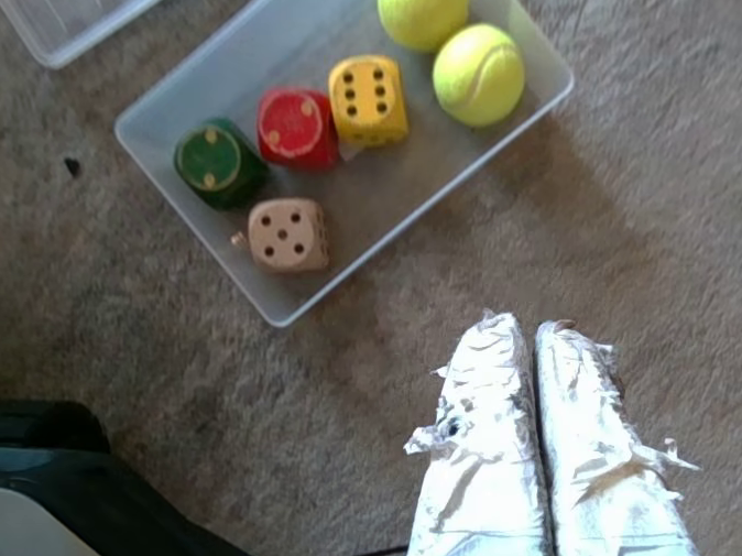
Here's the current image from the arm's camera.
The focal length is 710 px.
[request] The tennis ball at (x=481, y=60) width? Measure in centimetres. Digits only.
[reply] 6.4
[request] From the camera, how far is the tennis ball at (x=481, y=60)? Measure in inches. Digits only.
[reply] 18.8
